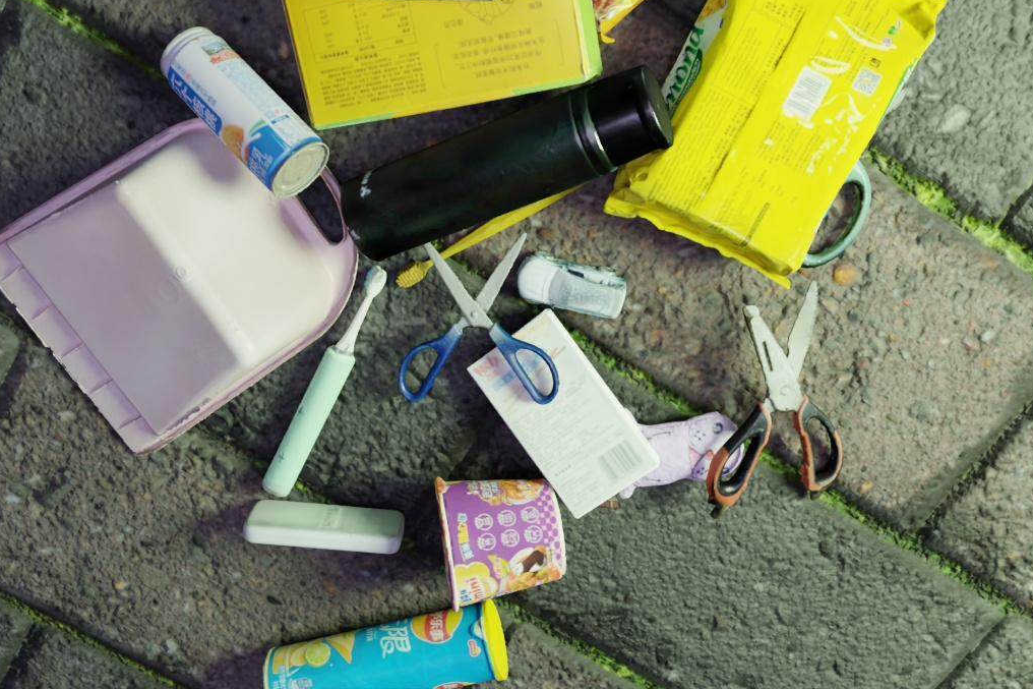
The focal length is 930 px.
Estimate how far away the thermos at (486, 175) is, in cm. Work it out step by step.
Opposite edges: (347, 227), (664, 99)
True size across the view: about 25.2 cm
Size in pixels = sqrt((664 - 347)^2 + (227 - 99)^2) = 342 px
Depth = focal length * true size / size in pixels = 930 * 25.2 / 342 = 68.5 cm
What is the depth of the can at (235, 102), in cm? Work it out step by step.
Opposite edges: (172, 39), (312, 182)
True size across the view: about 14.8 cm
Size in pixels = sqrt((312 - 172)^2 + (182 - 39)^2) = 200 px
Depth = focal length * true size / size in pixels = 930 * 14.8 / 200 = 68.8 cm
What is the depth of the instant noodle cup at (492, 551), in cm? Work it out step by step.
Opposite edges: (458, 481), (458, 610)
True size across the view: about 10.9 cm
Size in pixels = 610 - 481 = 129 px
Depth = focal length * true size / size in pixels = 930 * 10.9 / 129 = 78.6 cm
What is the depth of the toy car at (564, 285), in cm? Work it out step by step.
Opposite edges: (517, 272), (626, 296)
True size across the view: about 9.0 cm
Size in pixels = sqrt((626 - 517)^2 + (296 - 272)^2) = 112 px
Depth = focal length * true size / size in pixels = 930 * 9.0 / 112 = 74.7 cm
